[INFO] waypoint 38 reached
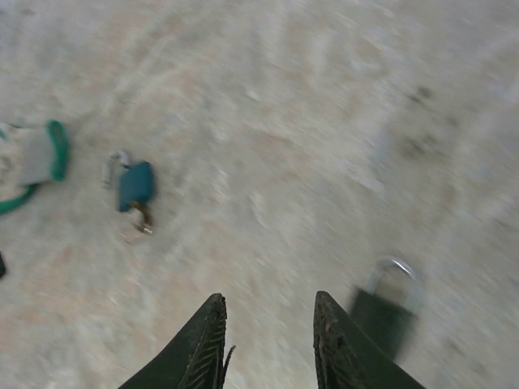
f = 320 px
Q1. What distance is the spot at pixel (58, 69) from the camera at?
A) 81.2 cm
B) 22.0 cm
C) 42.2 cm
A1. C

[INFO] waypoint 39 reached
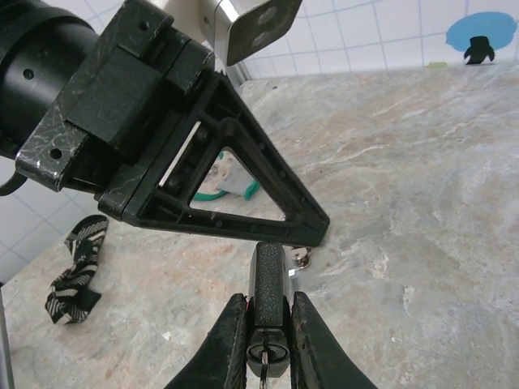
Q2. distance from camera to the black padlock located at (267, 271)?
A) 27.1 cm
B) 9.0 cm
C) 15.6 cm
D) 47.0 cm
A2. B

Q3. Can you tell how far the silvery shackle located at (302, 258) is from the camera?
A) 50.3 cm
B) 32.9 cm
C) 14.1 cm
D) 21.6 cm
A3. B

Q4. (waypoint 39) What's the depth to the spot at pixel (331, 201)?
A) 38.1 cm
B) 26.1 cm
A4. A

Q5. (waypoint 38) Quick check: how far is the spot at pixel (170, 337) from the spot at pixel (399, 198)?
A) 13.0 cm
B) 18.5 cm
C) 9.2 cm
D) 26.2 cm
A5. B

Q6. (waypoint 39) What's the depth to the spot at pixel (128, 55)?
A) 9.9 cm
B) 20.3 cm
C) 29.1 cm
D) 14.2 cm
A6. A

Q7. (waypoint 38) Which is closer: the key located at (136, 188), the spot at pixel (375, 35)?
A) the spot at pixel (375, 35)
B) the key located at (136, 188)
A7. A

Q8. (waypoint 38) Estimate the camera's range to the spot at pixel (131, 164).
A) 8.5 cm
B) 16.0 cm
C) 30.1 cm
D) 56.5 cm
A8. C

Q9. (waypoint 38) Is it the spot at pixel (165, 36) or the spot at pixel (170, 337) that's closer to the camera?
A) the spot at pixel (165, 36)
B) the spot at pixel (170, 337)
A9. B

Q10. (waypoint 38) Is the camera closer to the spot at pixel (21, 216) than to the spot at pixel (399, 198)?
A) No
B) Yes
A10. A

